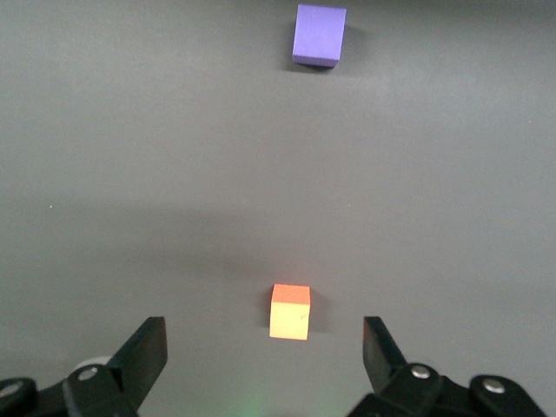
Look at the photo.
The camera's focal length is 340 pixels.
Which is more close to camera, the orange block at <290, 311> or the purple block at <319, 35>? Looks like the purple block.
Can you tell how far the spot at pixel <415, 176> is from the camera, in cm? The camera is 51.8 centimetres from the spot at pixel <415, 176>.
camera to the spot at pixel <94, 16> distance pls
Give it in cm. The depth is 49.0 centimetres.
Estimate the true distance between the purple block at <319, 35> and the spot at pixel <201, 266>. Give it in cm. Roughly 39.6 centimetres in a straight line.
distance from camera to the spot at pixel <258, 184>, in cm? It's about 53.5 centimetres away.
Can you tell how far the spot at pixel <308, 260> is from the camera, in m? Somewhere near 0.559 metres.
